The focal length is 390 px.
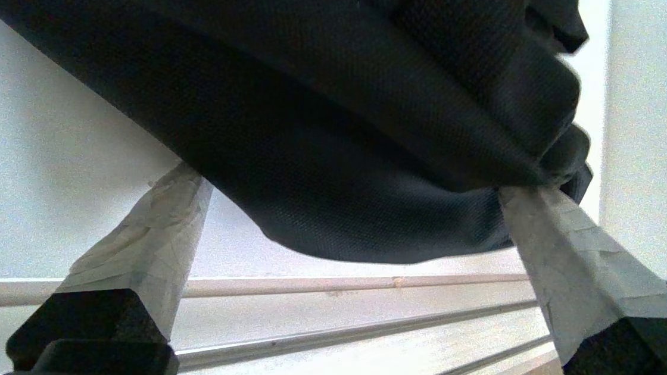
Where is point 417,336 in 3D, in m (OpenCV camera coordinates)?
(0.050, 0.089, 0.231)

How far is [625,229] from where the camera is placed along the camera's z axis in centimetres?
51.7

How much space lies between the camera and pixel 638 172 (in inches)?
20.30

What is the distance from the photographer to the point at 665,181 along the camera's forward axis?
0.494 meters

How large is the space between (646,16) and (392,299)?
58.4cm

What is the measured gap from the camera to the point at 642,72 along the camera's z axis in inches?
20.87

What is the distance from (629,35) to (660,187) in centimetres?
21.9

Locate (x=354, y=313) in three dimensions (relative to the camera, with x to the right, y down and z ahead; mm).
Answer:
(11, 65, 199)

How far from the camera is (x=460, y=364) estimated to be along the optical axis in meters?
0.259

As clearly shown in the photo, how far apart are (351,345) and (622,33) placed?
0.612 m

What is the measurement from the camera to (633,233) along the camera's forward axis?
50.9 centimetres

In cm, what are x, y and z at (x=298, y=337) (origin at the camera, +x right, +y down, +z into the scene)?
(-1.5, 6.6, 16.8)

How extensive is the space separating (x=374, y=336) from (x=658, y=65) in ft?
1.868

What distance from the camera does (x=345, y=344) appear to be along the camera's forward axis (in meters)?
0.189

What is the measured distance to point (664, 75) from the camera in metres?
0.511

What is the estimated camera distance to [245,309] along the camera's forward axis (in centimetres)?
15.5
